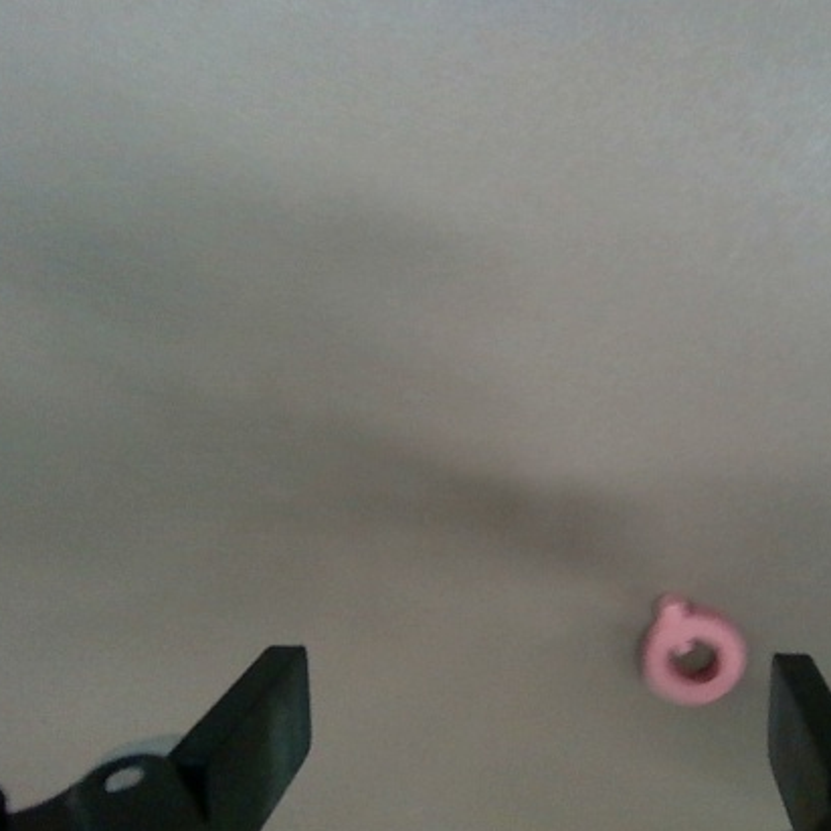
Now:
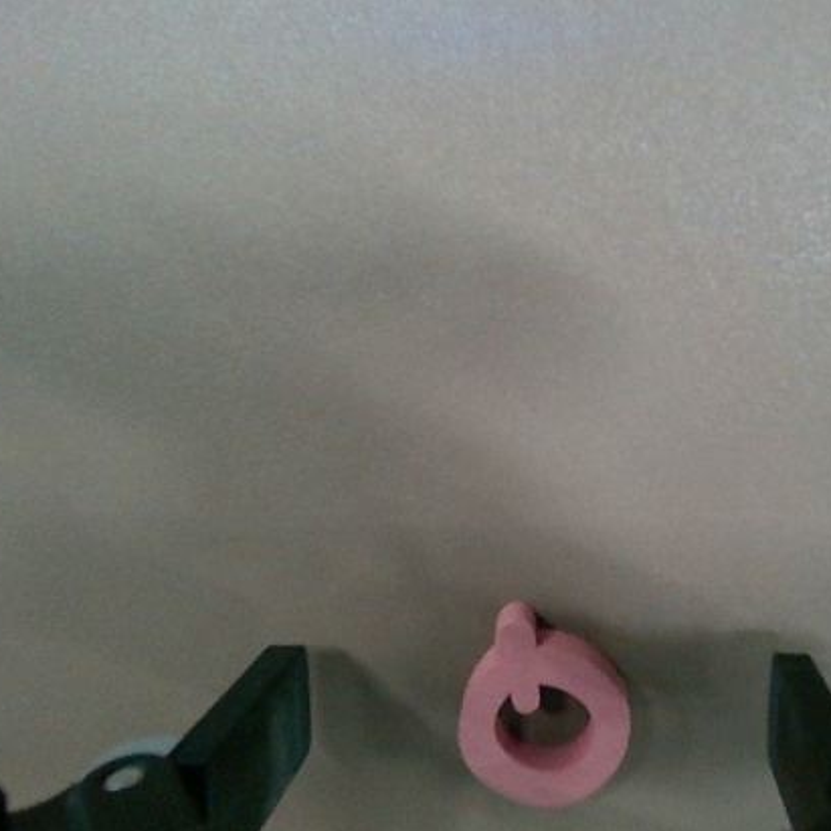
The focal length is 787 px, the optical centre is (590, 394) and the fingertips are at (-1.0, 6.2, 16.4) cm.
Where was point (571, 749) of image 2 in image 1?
[704, 673]
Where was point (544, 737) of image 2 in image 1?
[693, 667]
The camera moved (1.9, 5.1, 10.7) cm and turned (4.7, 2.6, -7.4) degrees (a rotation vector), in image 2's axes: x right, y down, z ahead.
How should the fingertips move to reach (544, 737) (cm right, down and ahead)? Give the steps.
In image 1: (693, 667)
Lens distortion: small
Corrected for the turn = (693, 667) rotated by (-4.7, -2.6, 7.4) degrees = (619, 749)
Disparity in x = 619 − 544 = 75 px
Pixels from centre = 619 − 590 = 29 px
Depth = (focal length × move right − pixels from centre × move ahead) ÷ disparity = (787 × 1.9 − 29 × 10.7) ÷ 75 = (1495.3 − 310.3) ÷ 75 = 1185 ÷ 75 = 15.8 cm
Right of the camera = (x − centre x) × depth ÷ focal length = (544 − 590) × 15.8 ÷ 787 = -0.9 cm
Down from the camera = (y − centre y) × depth ÷ focal length = (737 − 394) × 15.8 ÷ 787 = 6.9 cm
From the fingertips = (right, down, depth) − fingertips = (-0.9, 6.9, 15.8) − (-1.0, 6.2, 16.4) = (0.1, 0.7, -0.6) cm
Between the fingers? yes
